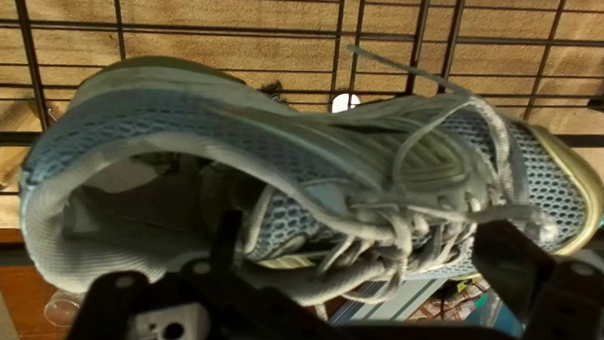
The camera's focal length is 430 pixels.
The distance between the camera and the surface at column 586, row 30 comes out to 564 mm.
The surface at column 490, row 235 sits 151 mm from the camera.
The depth of the surface at column 515, row 192 is 184 mm.
